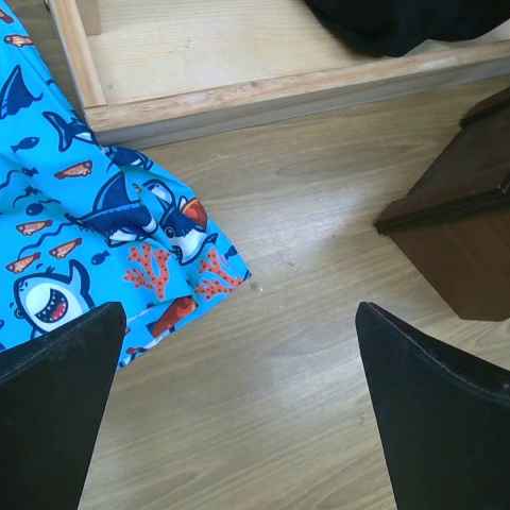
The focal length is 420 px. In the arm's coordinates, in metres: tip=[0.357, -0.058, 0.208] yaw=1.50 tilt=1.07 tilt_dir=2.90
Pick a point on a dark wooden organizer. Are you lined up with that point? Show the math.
Dark wooden organizer: at (462, 225)
Where the gripper would land, going straight down: (177, 322)
Offset right in the image ≈ 0.202 m
Offset up in the image ≈ 0.071 m
Image right, in the arm's axes = (cos(yaw), sin(yaw)) = (cos(1.50), sin(1.50)) = (0.071, 0.997)
Image up, in the arm's axes = (-sin(yaw), cos(yaw)) = (-0.997, 0.071)
Move = offset right × image right + offset up × image up = 0.202 × (0.071, 0.997) + 0.071 × (-0.997, 0.071) = (-0.056, 0.206) m
Target = tip + move = (0.357, -0.058) + (-0.056, 0.206) = (0.301, 0.148) m
Distance to move = √((-0.056)² + 0.206²) = 0.213 m
Lined up (within 0.02 m)? 0.213 ≥ 0.02, so no
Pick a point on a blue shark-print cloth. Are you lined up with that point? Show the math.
Blue shark-print cloth: at (43, 225)
Where the gripper would land, going straight down: (177, 322)
Offset right in the image ≈ -0.099 m
Offset up in the image ≈ 0.069 m
Image right, in the arm's axes = (cos(yaw), sin(yaw)) = (cos(1.50), sin(1.50)) = (0.071, 0.997)
Image up, in the arm's axes = (-sin(yaw), cos(yaw)) = (-0.997, 0.071)
Move = offset right × image right + offset up × image up = -0.099 × (0.071, 0.997) + 0.069 × (-0.997, 0.071) = (-0.076, -0.094) m
Target = tip + move = (0.357, -0.058) + (-0.076, -0.094) = (0.281, -0.152) m
Distance to move = √((-0.076)² + (-0.094)²) = 0.121 m
Lined up (within 0.02 m)? 0.121 ≥ 0.02, so no
